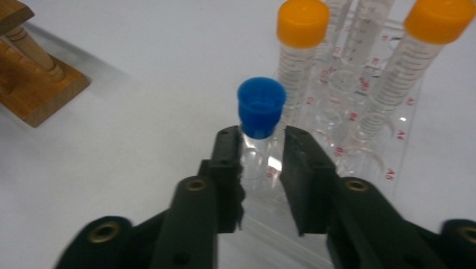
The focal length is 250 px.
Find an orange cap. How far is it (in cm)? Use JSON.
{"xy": [303, 14], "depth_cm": 9.6}
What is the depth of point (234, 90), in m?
0.239
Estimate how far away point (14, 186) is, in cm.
19.9
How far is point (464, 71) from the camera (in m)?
0.232
